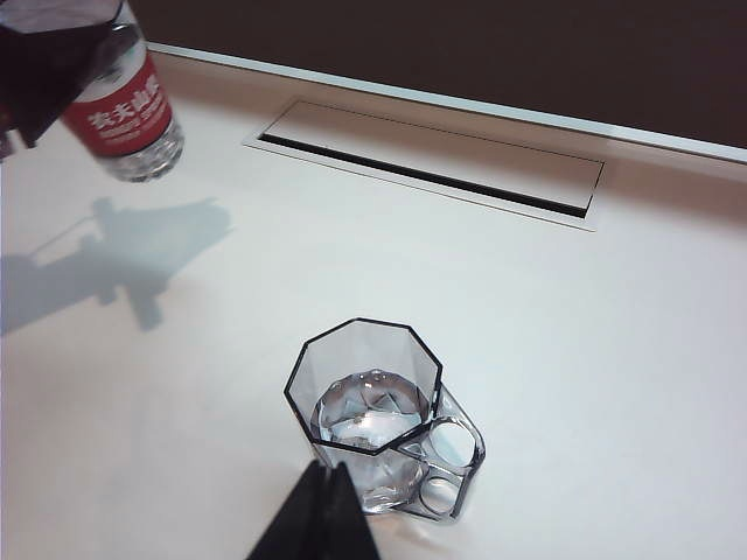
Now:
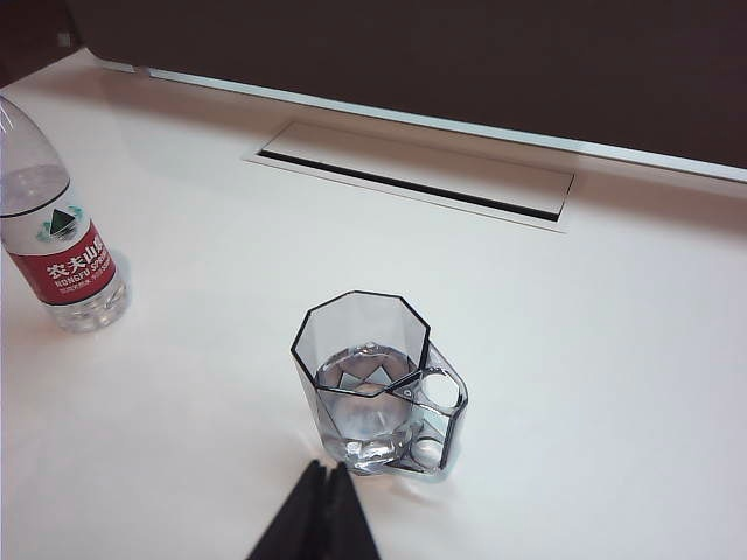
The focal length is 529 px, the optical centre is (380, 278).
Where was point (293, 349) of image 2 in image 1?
[287, 391]
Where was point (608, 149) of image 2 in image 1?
[640, 134]
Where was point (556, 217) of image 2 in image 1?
[583, 213]
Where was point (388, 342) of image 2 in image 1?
[395, 369]
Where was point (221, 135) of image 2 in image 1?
[220, 117]
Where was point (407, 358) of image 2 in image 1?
[417, 389]
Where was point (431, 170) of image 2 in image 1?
[446, 157]
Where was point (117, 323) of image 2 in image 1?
[106, 333]
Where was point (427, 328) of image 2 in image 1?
[439, 367]
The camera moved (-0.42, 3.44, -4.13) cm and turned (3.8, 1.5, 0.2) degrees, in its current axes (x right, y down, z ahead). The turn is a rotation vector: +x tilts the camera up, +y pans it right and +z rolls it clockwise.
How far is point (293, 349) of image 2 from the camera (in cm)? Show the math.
In image 1: (287, 391)
Lens distortion: small
With the camera's turn undone = (287, 391) rotated by (-3.8, -1.5, -0.2) degrees = (271, 429)
Parallax in y = 429 - 349 = 80 px
Pixels from centre = 429 - 278 = 151 px
Depth = (focal length × move down - pixels from centre × move ahead) / parallax = (529 × 3.44 - 151 × (-4.13)) / 80 = (1819.76 - (-623.63)) / 80 = 2443.39 / 80 = 30.5 cm
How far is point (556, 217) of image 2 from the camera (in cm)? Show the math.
In image 1: (583, 213)
Lens distortion: small
With the camera's turn undone = (583, 213) rotated by (-3.8, -1.5, -0.2) degrees = (566, 248)
Parallax in y = 248 - 217 = 31 px
Pixels from centre = 248 - 278 = -30 px
Depth = (focal length × move down - pixels from centre × move ahead) / parallax = (529 × 3.44 - (-30) × (-4.13)) / 31 = (1819.76 - 123.9) / 31 = 1695.86 / 31 = 54.7 cm
